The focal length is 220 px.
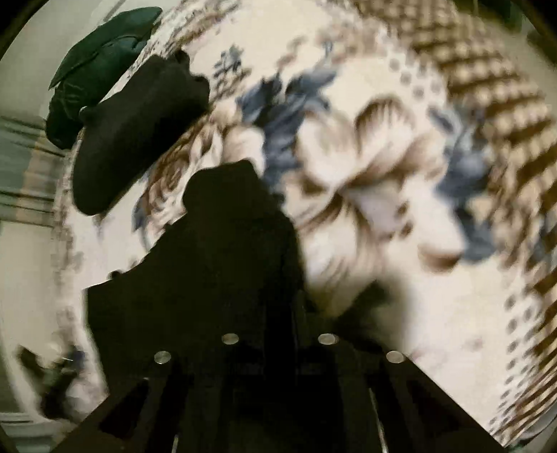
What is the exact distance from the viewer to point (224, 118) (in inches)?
8.56

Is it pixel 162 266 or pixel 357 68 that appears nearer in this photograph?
pixel 357 68

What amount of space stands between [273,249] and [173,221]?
137mm

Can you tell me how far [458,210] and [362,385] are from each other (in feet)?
0.45

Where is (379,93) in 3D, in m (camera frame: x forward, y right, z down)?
(0.149, 0.083, -0.113)

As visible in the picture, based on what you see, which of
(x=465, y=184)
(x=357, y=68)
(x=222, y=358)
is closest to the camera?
(x=222, y=358)

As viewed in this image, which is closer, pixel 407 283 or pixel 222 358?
pixel 222 358

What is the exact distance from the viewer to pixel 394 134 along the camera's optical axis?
5.62 inches

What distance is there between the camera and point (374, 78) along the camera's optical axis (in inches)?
5.97

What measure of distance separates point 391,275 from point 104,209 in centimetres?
47.3

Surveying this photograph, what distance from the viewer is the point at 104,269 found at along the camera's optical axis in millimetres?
334

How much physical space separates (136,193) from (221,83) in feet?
0.66

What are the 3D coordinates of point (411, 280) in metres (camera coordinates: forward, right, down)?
(0.131, 0.091, 0.036)

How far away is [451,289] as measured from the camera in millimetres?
115

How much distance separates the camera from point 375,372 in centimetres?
6.0

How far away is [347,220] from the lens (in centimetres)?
15.5

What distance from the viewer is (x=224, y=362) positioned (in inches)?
2.52
